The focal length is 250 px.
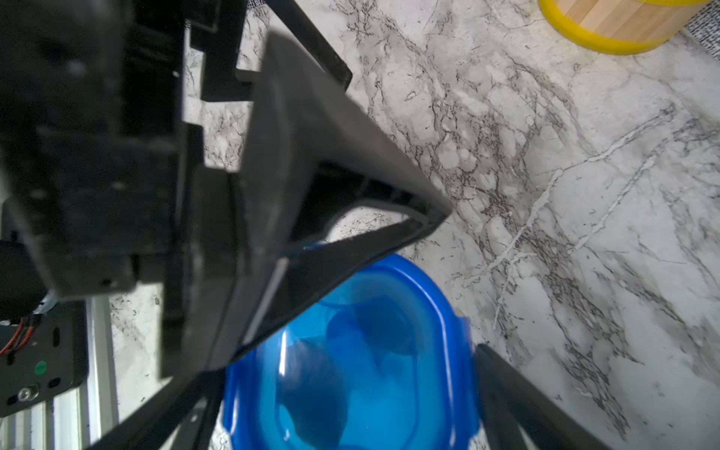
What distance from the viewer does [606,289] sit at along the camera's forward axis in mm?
228

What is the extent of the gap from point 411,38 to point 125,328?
42.9 centimetres

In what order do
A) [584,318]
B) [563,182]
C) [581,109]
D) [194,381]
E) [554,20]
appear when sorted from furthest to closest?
[554,20] > [581,109] > [563,182] > [584,318] > [194,381]

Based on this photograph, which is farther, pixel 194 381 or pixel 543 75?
pixel 543 75

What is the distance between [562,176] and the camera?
0.26 m

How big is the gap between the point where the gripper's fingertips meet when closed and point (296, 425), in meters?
0.03

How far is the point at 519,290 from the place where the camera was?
0.756 feet

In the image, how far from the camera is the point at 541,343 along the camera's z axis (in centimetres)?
21.8

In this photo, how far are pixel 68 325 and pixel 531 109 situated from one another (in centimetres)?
50.2

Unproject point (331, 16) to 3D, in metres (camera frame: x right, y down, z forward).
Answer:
(-0.025, -0.249, 0.334)

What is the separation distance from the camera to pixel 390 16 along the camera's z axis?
1.081ft

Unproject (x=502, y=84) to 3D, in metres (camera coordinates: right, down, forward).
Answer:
(0.177, -0.146, 0.293)

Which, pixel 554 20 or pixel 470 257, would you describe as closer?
pixel 470 257

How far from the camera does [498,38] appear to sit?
0.31 m

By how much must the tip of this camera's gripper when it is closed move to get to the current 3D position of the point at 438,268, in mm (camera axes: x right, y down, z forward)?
(82, -6, 144)

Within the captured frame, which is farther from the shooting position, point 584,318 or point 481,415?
point 584,318

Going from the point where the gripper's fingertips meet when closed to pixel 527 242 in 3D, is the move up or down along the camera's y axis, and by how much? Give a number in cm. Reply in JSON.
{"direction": "up", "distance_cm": 2.9}

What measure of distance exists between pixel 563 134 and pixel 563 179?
5.1 centimetres

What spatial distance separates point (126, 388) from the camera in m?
0.22

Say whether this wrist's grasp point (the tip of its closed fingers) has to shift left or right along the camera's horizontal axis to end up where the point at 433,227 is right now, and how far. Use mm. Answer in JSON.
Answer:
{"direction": "right", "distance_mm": 24}

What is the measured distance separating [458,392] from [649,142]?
0.35 m

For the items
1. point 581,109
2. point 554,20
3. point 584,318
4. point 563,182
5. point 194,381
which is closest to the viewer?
point 194,381

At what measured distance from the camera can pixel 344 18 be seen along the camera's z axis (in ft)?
1.09

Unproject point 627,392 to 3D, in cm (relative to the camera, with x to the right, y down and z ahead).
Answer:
(22.6, 13.3, 20.6)

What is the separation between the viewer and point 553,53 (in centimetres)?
30.2

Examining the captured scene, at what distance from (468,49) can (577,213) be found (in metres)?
0.21

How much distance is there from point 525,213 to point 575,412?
0.16 meters
